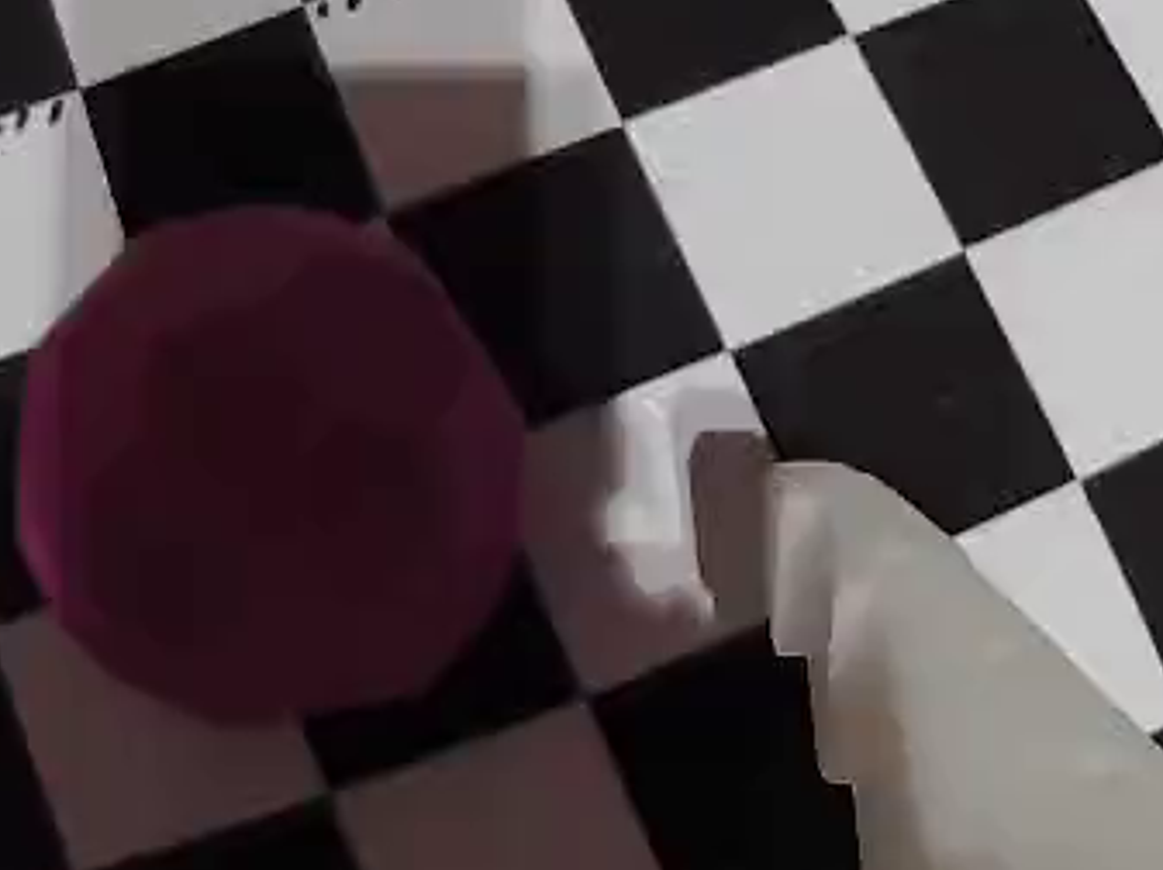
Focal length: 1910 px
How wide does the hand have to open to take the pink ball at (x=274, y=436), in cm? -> 3.1 centimeters
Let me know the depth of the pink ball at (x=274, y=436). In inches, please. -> 4.3 inches
